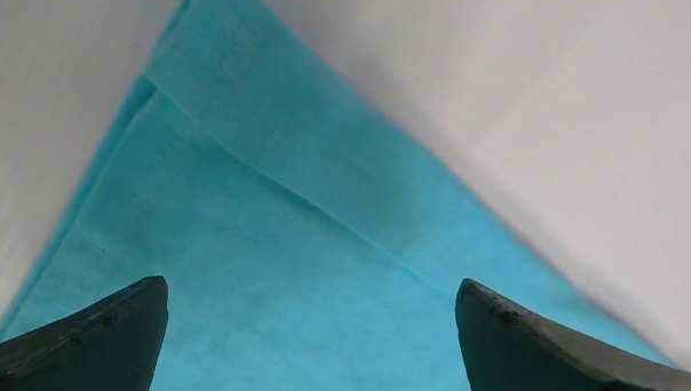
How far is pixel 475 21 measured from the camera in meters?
0.17

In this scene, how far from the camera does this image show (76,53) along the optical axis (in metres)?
0.13

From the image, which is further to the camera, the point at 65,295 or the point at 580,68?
the point at 580,68

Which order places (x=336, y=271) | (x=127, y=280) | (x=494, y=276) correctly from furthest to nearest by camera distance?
(x=494, y=276) > (x=336, y=271) > (x=127, y=280)

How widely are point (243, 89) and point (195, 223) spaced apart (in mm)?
45

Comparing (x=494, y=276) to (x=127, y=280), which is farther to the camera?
(x=494, y=276)

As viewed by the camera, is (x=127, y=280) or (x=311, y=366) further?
(x=311, y=366)

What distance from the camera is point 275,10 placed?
0.472 feet

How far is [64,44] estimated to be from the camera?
128 millimetres

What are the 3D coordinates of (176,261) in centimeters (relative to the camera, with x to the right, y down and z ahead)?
(-5.6, 2.2, 15.7)

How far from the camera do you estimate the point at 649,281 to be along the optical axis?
0.24 metres

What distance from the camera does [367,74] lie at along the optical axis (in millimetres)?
160

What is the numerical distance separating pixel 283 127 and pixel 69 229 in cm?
7.2

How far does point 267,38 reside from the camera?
0.14 meters

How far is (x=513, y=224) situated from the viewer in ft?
0.66

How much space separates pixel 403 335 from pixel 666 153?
13.5 centimetres

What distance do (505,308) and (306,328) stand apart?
8.8 centimetres

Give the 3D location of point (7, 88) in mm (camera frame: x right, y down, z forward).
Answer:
(-90, -29, 126)

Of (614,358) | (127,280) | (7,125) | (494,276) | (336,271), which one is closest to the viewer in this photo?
(614,358)

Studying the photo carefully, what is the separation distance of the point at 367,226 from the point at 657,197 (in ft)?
0.45

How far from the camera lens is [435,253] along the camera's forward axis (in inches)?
7.56

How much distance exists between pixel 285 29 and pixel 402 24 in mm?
38

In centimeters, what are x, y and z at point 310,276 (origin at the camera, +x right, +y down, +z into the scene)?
(-1.3, 2.9, 17.6)
